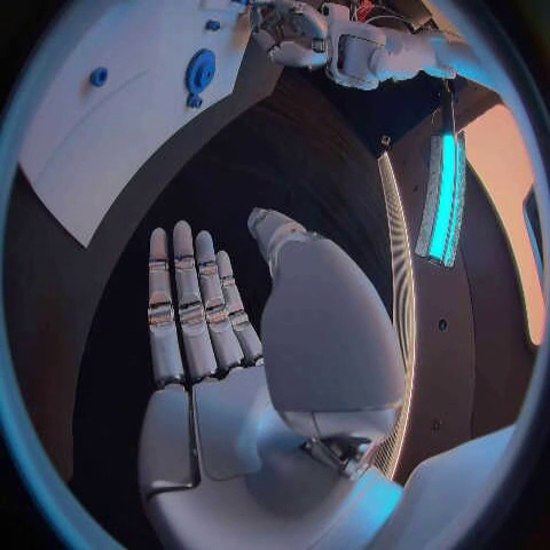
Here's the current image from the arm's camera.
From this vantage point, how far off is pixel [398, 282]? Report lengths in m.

roughly 1.467 metres

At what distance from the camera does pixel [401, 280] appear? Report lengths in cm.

roughly 146.4 centimetres

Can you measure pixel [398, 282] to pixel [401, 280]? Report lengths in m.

roughly 0.063 metres

